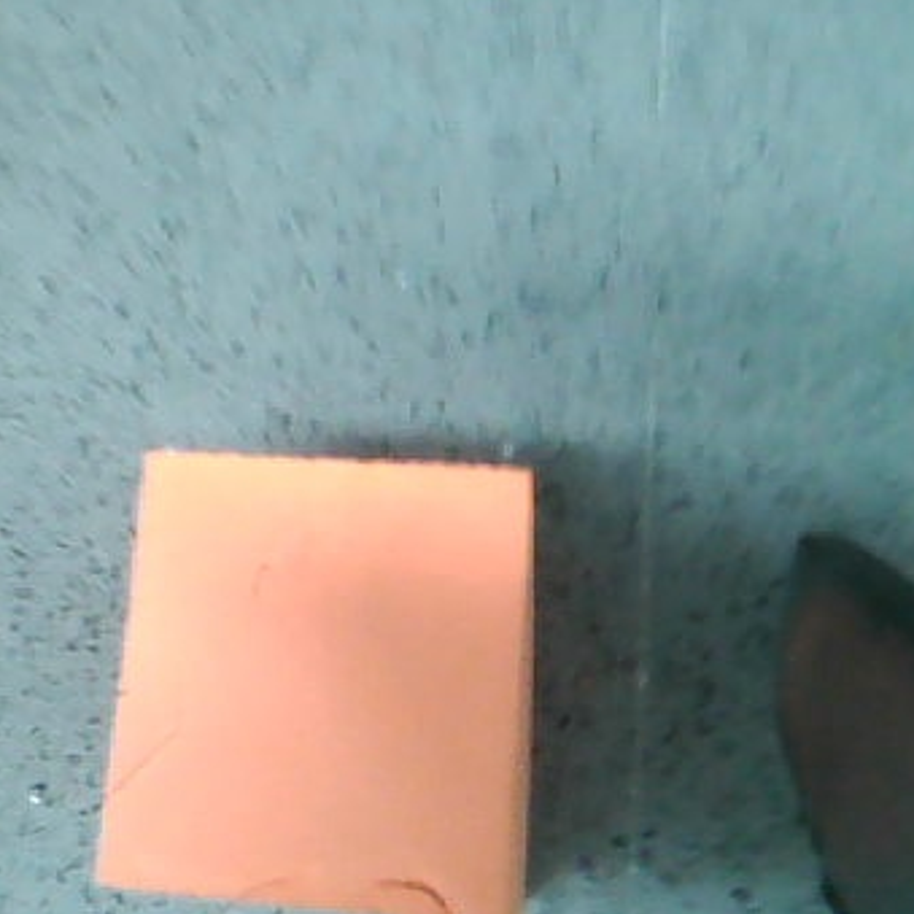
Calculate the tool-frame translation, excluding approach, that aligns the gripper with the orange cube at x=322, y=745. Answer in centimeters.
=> The gripper should go 0.4 centimeters to the left and 5.5 centimeters down.
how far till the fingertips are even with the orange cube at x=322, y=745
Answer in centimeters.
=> The orange cube at x=322, y=745 is 5.4 centimeters ahead.
